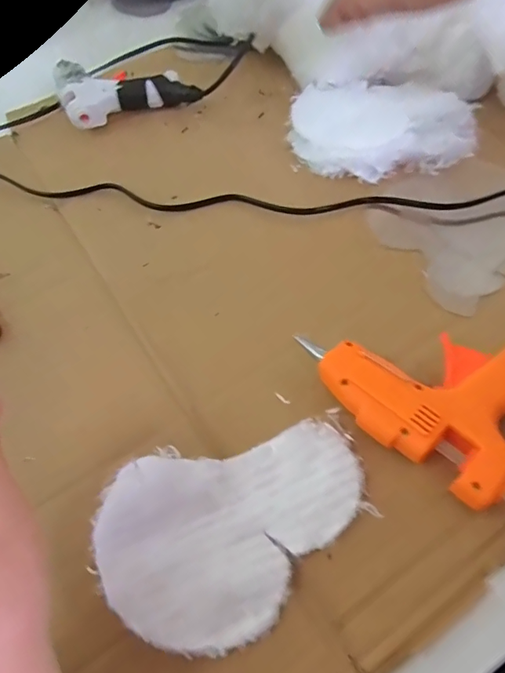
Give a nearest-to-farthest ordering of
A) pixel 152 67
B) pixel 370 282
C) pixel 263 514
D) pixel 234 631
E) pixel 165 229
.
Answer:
1. pixel 234 631
2. pixel 263 514
3. pixel 370 282
4. pixel 165 229
5. pixel 152 67

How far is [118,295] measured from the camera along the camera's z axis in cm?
34.2

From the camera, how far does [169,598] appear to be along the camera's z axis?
222 mm

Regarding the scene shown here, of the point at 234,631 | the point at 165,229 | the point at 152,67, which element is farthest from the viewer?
the point at 152,67

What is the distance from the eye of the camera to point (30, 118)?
0.47m

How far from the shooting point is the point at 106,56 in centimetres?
51.5

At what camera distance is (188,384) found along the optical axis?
0.30m

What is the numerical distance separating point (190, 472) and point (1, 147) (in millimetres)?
378

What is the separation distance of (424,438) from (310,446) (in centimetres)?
6.0

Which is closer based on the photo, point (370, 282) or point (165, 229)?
point (370, 282)

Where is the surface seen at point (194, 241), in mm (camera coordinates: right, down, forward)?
(-45, -74, 365)

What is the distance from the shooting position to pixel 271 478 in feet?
0.83

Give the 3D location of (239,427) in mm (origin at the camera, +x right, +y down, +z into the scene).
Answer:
(-8, 54, 278)

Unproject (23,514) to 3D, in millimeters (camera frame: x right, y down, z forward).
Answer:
(-81, 63, 166)

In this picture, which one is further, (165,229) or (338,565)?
(165,229)

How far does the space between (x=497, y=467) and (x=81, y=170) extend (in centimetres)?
39.2

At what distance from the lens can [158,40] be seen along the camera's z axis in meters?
0.53

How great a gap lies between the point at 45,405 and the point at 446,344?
0.825 ft

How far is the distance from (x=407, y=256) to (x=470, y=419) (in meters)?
0.14

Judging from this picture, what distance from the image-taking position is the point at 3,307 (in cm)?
33.9

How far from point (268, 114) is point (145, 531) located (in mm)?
382

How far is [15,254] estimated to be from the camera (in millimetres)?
369
